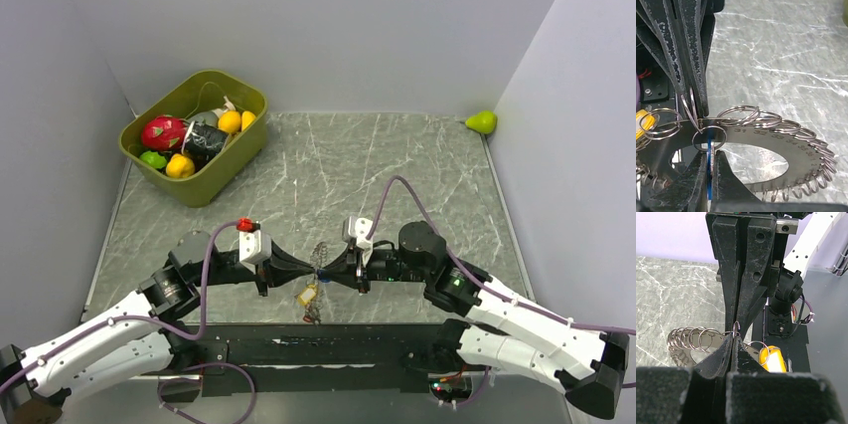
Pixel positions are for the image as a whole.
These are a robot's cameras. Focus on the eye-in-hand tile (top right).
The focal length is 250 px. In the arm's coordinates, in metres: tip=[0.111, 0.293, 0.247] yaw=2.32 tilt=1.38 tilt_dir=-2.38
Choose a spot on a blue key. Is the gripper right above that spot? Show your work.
Blue key: at (709, 155)
Going straight down, the gripper lands at: (711, 156)
Error right in the image ≈ 0.001 m
Error up in the image ≈ -0.005 m
Image right, in the arm's axes = (cos(yaw), sin(yaw)) = (cos(2.32), sin(2.32)) = (-0.681, 0.732)
Image up, in the arm's axes = (-sin(yaw), cos(yaw)) = (-0.732, -0.681)
Move = error right × image right + error up × image up = 0.001 × (-0.681, 0.732) + (-0.005) × (-0.732, -0.681) = (0.003, 0.004) m
Goal = tip + move = (0.111, 0.293) + (0.003, 0.004) = (0.114, 0.297) m
Distance to move = √(0.003² + 0.004²) = 0.005 m
Lined up (within 0.02 m)? 0.005 < 0.02, so yes
